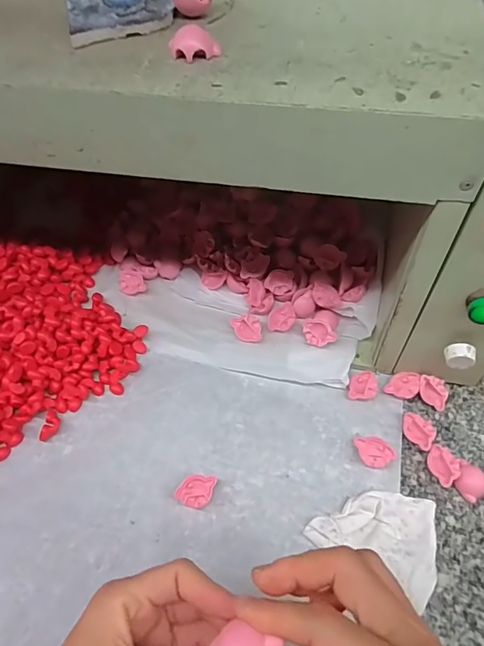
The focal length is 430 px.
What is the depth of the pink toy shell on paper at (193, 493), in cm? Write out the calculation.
Endpoints: (174, 491), (213, 491)
Actual span ≈ 3.6 cm
Apparent span = 213 − 174 = 39 px
Depth = focal length × actual span ÷ apparent span = 430 × 3.6 ÷ 39 = 39.7 cm
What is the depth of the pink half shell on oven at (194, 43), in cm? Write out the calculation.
Endpoints: (169, 46), (219, 46)
Actual span ≈ 3.3 cm
Apparent span = 219 − 169 = 50 px
Depth = focal length × actual span ÷ apparent span = 430 × 3.3 ÷ 50 = 28.4 cm
